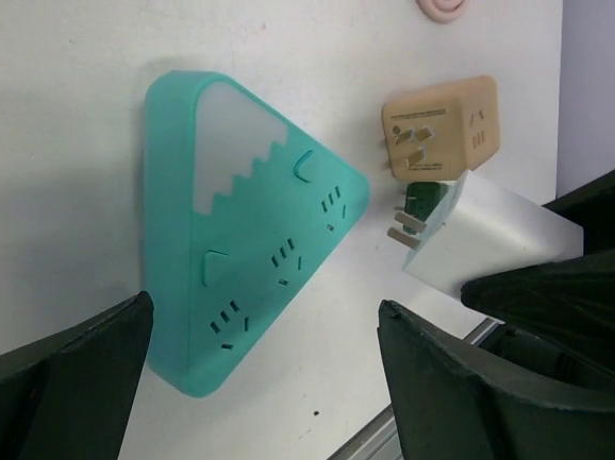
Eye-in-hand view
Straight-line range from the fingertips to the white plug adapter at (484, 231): 9.7cm.
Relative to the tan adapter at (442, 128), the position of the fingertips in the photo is lower.
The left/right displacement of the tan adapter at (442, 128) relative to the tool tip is 10.6cm right.
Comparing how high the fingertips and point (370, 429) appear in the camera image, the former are higher.
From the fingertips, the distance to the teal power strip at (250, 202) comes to 4.9cm.
